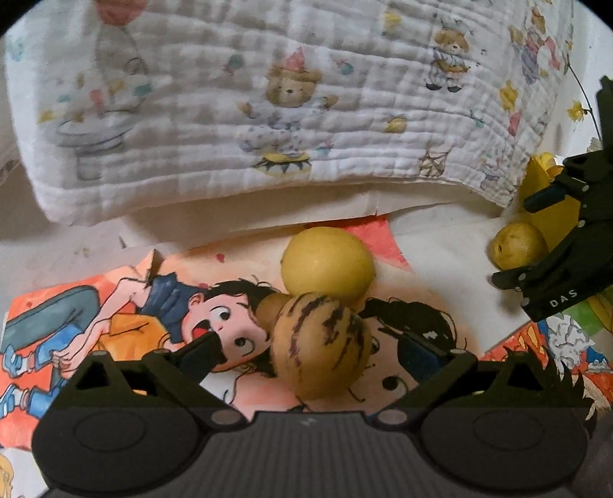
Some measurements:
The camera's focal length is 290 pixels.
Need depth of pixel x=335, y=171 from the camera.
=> ~17.4 centimeters
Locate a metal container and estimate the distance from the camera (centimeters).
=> not found
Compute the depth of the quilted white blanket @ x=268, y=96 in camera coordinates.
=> ~13.0 centimeters
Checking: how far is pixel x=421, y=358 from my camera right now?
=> ~11.2 centimeters
